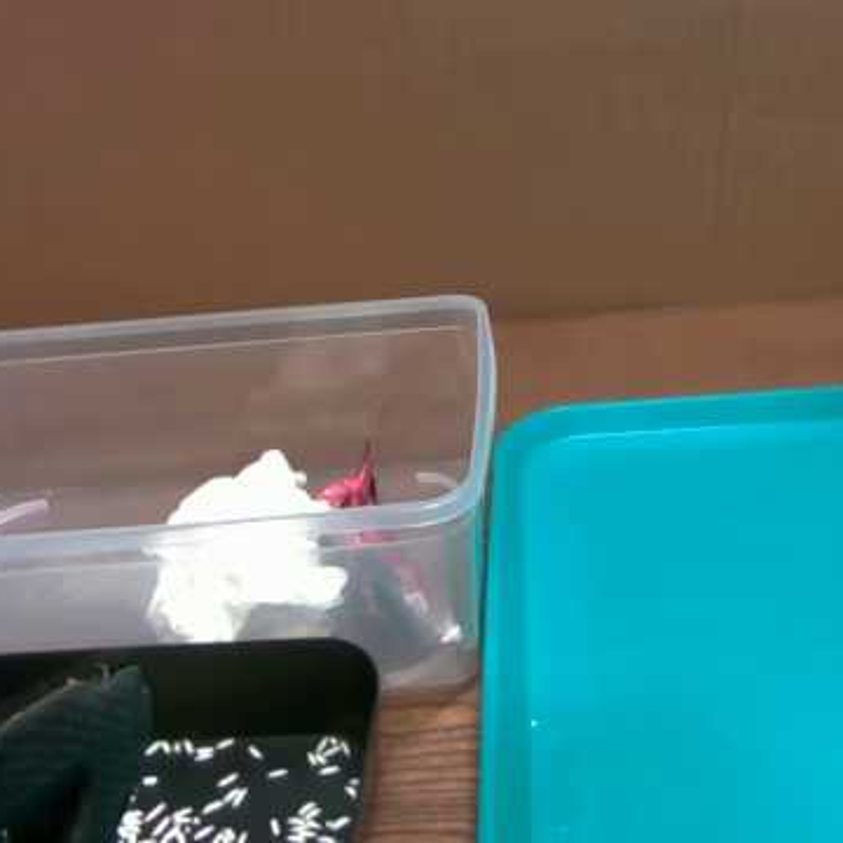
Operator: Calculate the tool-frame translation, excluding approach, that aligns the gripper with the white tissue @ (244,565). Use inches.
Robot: left: 3.5 in, then down: 3.1 in
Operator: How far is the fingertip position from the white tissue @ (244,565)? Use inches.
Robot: 7.0 in
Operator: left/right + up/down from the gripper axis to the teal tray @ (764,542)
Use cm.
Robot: right: 11.8 cm, then down: 13.6 cm
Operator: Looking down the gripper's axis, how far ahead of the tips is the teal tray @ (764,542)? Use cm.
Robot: 22.8 cm
